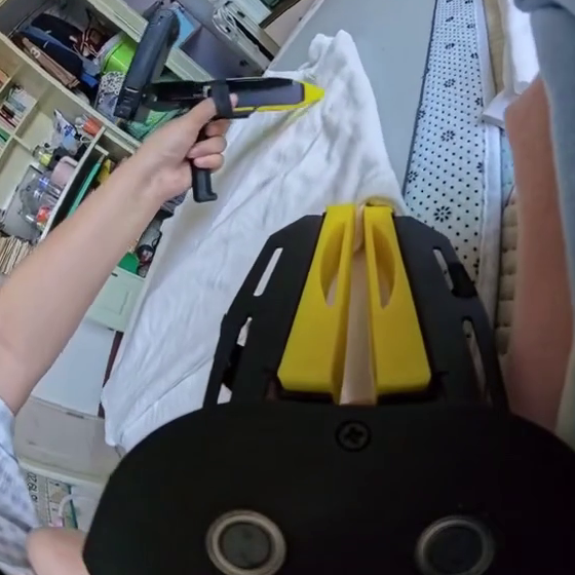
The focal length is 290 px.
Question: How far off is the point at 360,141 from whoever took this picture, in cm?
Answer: I'd estimate 25.9 centimetres.

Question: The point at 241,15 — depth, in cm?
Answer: It's 161.5 centimetres away.

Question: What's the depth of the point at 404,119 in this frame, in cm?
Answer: 24.4 centimetres, roughly.

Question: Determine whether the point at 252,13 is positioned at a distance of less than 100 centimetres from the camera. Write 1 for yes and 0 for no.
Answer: 0

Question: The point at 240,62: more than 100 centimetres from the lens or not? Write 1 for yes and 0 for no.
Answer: 1

